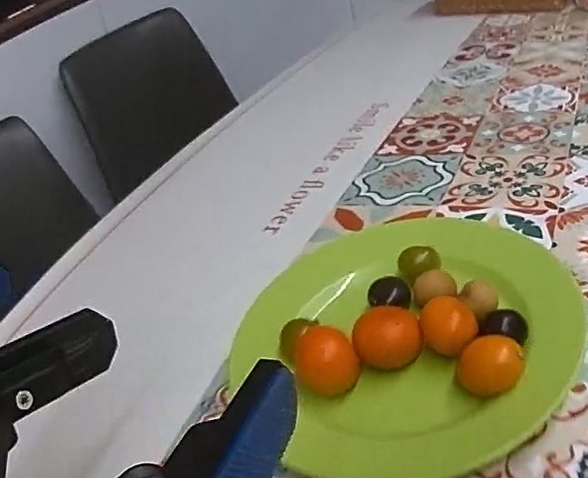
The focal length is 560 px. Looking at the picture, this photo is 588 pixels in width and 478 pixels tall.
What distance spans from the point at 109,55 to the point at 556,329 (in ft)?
3.62

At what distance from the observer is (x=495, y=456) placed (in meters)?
0.24

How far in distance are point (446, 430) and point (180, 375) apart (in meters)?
0.20

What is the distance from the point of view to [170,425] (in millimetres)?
352

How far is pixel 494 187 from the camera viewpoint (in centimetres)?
45.9

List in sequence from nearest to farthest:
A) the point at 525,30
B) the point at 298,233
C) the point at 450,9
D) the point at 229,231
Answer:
the point at 298,233
the point at 229,231
the point at 525,30
the point at 450,9

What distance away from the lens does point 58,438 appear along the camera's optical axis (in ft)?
1.22

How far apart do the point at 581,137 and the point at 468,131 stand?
121 millimetres

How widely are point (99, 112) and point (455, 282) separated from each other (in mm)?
957

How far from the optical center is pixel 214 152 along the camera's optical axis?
71.2 cm

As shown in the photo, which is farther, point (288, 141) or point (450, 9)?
point (450, 9)

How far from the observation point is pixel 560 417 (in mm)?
260

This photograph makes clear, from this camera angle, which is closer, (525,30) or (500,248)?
(500,248)

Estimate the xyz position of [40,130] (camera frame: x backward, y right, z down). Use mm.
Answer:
(-1059, -540, -207)

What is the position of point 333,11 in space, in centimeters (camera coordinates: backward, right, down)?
(-194.1, 11.1, -83.1)

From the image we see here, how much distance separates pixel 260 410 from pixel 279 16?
1734mm

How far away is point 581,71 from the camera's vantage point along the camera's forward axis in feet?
2.03

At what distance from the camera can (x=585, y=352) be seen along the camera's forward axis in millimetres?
265

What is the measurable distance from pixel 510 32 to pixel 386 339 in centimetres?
71.0

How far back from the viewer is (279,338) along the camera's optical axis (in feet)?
1.16

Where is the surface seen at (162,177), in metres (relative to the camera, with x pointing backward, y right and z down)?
(-0.698, -0.171, -0.074)

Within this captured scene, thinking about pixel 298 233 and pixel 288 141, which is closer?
pixel 298 233

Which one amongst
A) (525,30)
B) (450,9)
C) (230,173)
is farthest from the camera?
(450,9)
